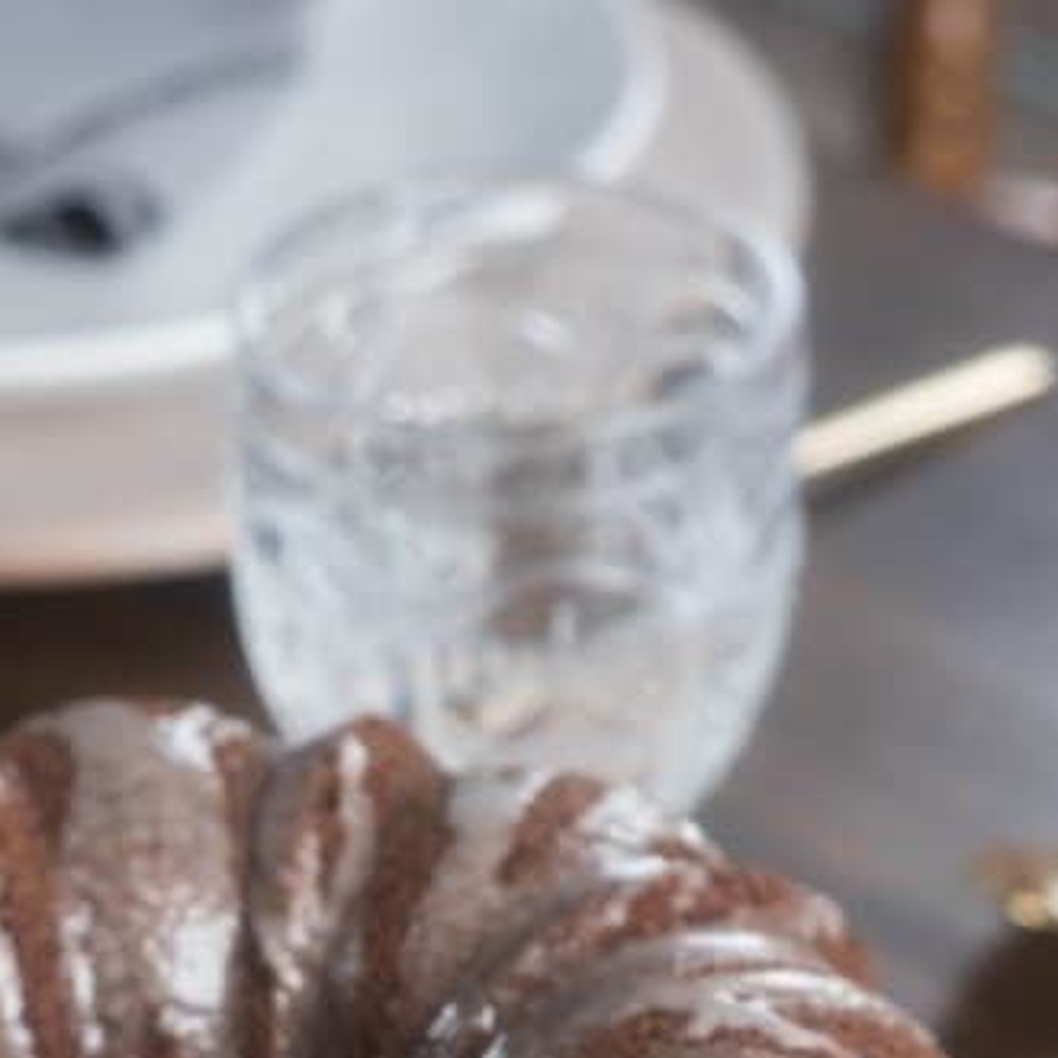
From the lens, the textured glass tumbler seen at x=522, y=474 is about 43.6 inches away.
